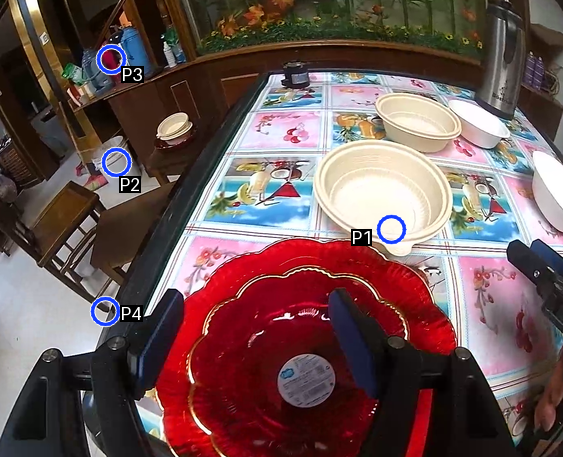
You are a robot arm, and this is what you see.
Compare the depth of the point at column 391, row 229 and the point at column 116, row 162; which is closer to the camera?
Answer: The point at column 391, row 229
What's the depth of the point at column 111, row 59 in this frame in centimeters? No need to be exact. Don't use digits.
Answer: One hundred thirteen centimetres
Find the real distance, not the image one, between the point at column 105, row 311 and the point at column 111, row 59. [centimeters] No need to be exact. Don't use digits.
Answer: One hundred sixty-three centimetres
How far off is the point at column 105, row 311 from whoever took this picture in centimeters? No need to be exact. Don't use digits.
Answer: One hundred centimetres
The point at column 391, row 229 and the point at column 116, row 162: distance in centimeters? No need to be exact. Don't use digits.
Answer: One hundred eighty-two centimetres
